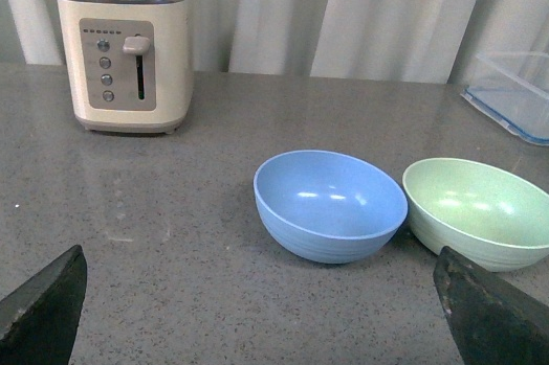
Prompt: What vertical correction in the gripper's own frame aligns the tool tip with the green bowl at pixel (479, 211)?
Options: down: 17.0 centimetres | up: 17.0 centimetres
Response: down: 17.0 centimetres

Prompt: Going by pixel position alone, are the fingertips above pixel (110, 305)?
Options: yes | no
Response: yes

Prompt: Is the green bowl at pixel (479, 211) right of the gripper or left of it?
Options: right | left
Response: right

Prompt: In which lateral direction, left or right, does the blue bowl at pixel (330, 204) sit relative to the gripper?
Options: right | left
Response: right

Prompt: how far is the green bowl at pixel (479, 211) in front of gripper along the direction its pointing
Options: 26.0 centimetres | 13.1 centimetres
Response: 26.0 centimetres

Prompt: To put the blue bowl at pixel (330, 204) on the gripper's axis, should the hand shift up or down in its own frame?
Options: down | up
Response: down

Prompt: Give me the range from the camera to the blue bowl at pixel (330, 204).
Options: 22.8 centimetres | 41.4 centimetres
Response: 41.4 centimetres

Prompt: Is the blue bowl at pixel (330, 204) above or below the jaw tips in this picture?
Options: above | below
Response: above

